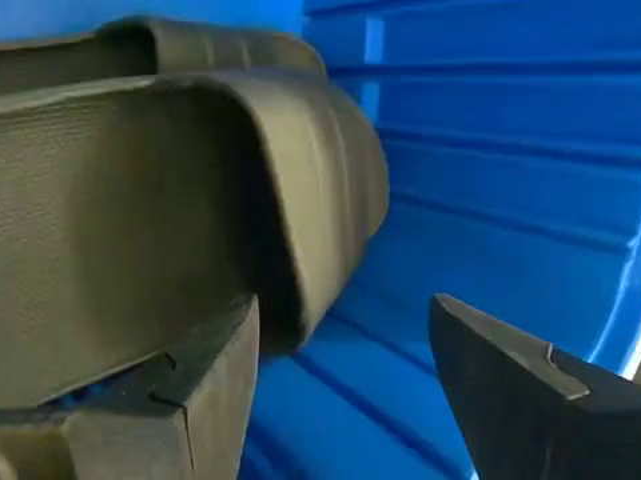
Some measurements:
**Question:** How far off is the surface at (136,267) from the surface at (323,208)? Reply in plain English.
**Answer:** 6.2 centimeters

**Question:** How far off is the surface at (630,27) from the surface at (581,191)? Reply in plain English.
**Answer:** 5.7 centimeters

**Question:** How far off is the surface at (441,179) from the surface at (163,358)? Reply in plain English.
**Answer:** 16.8 centimeters

